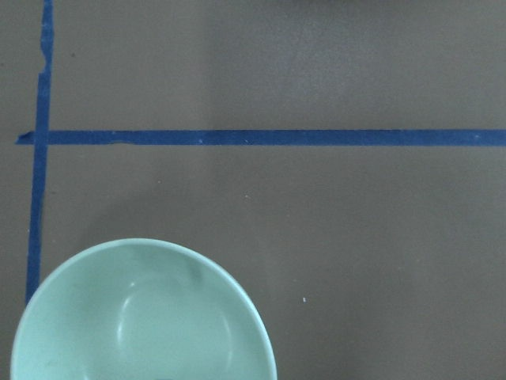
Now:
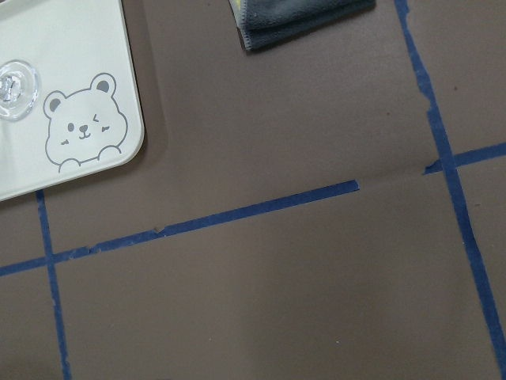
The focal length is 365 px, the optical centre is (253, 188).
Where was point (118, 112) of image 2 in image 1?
out of view
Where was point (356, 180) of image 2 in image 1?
out of view
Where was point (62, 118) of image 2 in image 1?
out of view
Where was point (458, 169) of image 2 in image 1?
[48, 147]
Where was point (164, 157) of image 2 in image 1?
out of view
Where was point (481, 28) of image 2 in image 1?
out of view
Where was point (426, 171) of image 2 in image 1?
[18, 141]
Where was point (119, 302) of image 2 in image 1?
out of view
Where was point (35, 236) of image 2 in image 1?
out of view
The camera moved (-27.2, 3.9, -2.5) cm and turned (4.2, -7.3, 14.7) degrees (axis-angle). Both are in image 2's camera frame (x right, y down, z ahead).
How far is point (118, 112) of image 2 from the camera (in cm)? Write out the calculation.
Same point in image 1: out of view, so can't triangulate
Depth by eye ≈ 37.6 cm
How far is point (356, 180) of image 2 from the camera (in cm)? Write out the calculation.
Same point in image 1: out of view, so can't triangulate
Depth by eye ≈ 31.2 cm
